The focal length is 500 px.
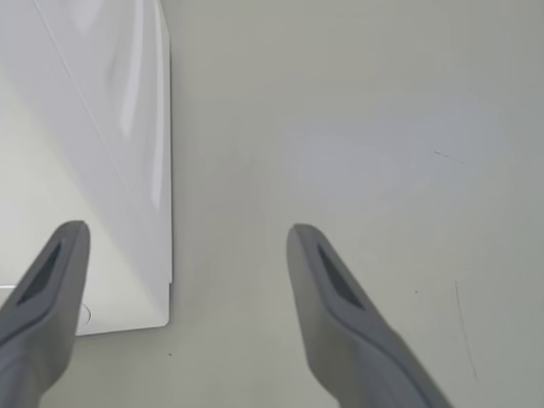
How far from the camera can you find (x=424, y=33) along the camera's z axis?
60.1 centimetres

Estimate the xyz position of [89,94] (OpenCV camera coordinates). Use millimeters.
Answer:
(-105, -63, 268)

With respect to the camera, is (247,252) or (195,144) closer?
(247,252)

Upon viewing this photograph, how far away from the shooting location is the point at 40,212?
26.3 cm

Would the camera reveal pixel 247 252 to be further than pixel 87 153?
Yes

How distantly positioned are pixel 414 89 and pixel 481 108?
66 mm

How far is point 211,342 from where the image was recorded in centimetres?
42.1

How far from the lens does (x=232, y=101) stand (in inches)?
22.44

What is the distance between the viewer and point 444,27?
603mm

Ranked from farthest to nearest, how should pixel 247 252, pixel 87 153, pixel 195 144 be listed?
pixel 195 144
pixel 247 252
pixel 87 153

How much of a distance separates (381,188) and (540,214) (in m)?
0.127

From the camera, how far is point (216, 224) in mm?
483

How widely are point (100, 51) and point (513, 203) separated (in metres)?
0.371

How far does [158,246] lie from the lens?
1.327ft

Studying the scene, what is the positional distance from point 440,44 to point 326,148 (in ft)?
0.639

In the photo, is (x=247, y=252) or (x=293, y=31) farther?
(x=293, y=31)

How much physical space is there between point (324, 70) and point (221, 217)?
224mm

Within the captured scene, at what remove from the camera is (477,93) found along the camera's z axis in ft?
1.785

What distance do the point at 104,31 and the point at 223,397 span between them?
289 mm

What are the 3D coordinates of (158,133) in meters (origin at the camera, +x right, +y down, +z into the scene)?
(-0.108, -0.067, 0.460)

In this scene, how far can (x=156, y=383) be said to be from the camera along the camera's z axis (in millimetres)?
405

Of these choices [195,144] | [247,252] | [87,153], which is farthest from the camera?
[195,144]

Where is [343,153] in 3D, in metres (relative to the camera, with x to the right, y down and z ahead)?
(0.070, -0.052, 0.518)
